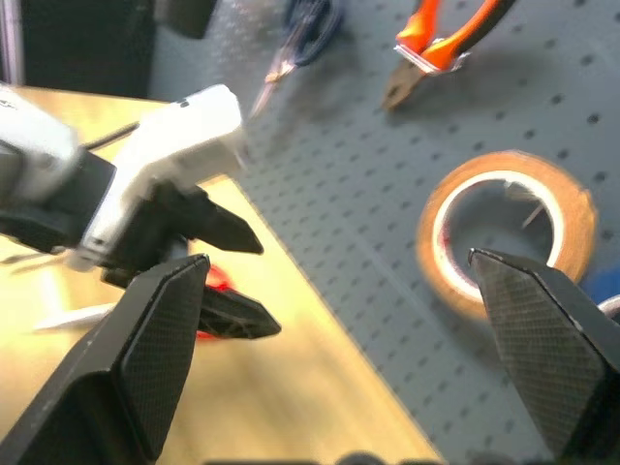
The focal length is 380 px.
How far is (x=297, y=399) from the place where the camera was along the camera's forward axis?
0.313 metres

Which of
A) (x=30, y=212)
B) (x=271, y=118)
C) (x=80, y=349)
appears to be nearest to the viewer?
(x=80, y=349)

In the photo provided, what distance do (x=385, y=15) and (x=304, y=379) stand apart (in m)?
0.316

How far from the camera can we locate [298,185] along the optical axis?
1.393ft

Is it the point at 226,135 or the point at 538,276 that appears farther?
the point at 226,135

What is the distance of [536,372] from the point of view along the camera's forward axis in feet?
0.255

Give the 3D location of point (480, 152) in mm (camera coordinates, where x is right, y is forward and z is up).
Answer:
(124, 269, 57)

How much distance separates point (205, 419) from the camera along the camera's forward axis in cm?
27.8

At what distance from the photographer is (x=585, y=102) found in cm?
22.3

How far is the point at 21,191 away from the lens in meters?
0.172

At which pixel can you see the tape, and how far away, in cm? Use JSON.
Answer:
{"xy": [505, 233], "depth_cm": 25.6}

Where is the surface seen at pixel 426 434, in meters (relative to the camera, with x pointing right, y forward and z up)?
(0.103, 0.319, -0.170)

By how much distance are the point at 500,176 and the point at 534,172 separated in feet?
0.063

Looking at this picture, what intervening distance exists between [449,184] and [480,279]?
19.1 cm

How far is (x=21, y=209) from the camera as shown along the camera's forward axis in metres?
0.174

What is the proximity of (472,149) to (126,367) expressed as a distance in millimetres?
271

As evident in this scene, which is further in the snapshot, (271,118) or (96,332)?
(271,118)

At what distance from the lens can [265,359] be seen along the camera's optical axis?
1.085 feet
